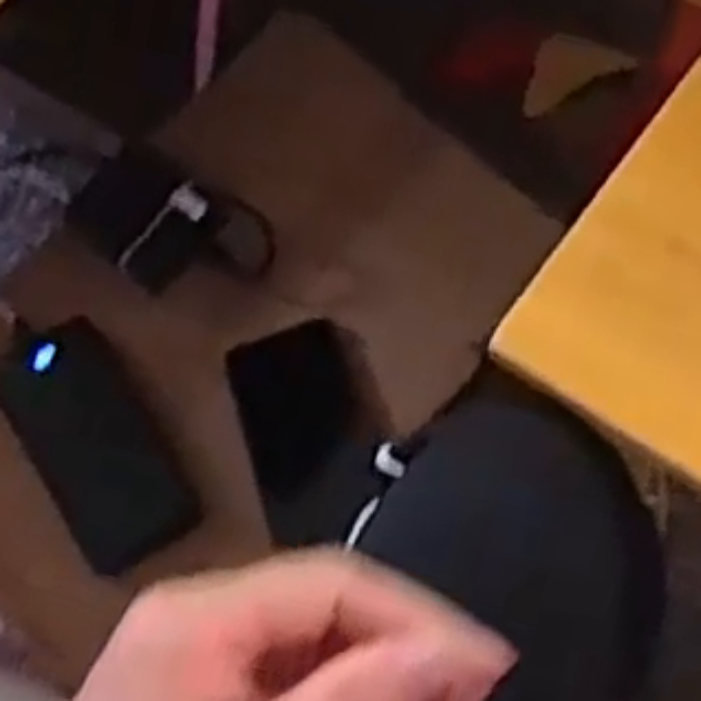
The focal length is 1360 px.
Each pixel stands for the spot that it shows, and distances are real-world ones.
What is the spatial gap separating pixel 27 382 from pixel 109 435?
63mm

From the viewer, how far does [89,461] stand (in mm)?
871

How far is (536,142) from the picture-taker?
113.5cm

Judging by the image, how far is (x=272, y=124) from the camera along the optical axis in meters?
0.98

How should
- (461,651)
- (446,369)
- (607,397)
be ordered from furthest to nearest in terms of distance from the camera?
(446,369) > (607,397) > (461,651)

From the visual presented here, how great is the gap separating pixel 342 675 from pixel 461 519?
0.639ft

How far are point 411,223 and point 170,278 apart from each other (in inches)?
6.35

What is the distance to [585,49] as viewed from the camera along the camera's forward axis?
1.11 meters

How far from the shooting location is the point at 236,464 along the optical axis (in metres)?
0.86

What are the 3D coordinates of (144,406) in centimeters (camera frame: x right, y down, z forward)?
(-12.8, 3.5, 86.4)

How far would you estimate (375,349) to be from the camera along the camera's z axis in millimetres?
828

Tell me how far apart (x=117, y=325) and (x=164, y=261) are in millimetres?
54

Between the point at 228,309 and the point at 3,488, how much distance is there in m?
0.18

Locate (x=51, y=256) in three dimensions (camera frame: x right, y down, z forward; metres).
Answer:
(-0.191, -0.060, 0.897)

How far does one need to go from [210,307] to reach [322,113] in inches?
7.29

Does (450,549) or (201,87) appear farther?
(201,87)

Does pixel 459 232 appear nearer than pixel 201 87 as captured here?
Yes

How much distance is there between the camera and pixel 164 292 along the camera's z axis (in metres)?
0.88

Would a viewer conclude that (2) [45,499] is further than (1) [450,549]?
Yes

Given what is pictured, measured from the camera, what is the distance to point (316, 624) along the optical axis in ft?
1.08

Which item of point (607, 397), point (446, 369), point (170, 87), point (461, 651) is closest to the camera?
point (461, 651)

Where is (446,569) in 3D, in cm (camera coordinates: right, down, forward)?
(3.6, 8.1, 50.0)

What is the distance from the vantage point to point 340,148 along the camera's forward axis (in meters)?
0.96
